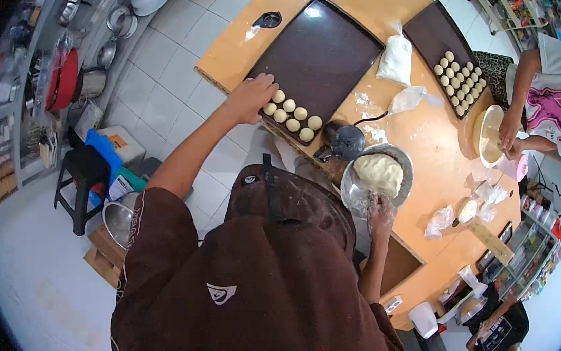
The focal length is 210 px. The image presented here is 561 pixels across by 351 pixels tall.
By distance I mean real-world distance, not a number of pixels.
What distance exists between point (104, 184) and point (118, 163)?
200 millimetres

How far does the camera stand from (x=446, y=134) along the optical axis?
531 mm

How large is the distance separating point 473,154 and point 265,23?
87.2cm

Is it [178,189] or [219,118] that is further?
[219,118]

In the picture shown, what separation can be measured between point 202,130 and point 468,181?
0.927 meters

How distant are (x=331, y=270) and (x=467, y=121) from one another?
0.729 metres

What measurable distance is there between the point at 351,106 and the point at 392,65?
16.9cm

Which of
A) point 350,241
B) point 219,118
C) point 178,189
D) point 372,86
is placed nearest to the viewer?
point 178,189

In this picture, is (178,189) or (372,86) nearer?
(178,189)

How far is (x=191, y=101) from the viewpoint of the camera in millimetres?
1199

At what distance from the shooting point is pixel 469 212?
60.2cm

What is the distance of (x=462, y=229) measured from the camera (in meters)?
0.662

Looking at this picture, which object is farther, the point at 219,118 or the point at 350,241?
the point at 350,241

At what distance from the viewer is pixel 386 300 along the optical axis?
0.814 metres

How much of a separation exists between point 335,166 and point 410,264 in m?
0.678

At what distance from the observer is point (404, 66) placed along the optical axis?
1.440 feet

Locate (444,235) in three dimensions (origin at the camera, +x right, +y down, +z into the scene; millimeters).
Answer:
(719, 267, 685)

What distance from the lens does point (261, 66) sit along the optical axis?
19.05 inches

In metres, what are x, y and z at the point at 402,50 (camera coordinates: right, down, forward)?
(0.322, -0.337, 0.413)

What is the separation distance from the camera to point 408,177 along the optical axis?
1.690 ft

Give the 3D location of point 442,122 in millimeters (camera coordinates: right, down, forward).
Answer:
(533, -177, 520)

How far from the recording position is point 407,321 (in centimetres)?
91.3

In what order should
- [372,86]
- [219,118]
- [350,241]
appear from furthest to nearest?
[372,86] → [350,241] → [219,118]
